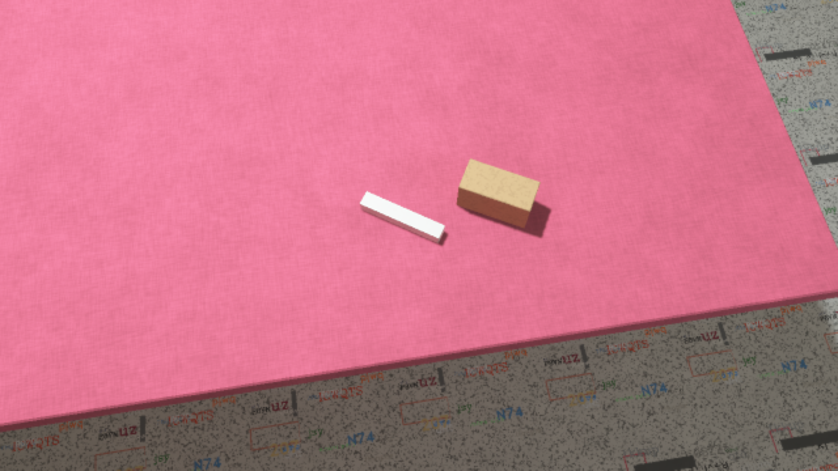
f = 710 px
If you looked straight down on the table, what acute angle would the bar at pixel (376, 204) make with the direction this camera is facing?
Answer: around 65 degrees
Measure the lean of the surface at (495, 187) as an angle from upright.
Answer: around 90 degrees
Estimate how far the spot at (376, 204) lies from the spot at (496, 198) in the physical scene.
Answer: around 0.127m
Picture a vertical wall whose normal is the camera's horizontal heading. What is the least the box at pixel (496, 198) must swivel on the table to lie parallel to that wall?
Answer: around 21 degrees
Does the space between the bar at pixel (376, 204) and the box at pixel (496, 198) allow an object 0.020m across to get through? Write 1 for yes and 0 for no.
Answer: 1
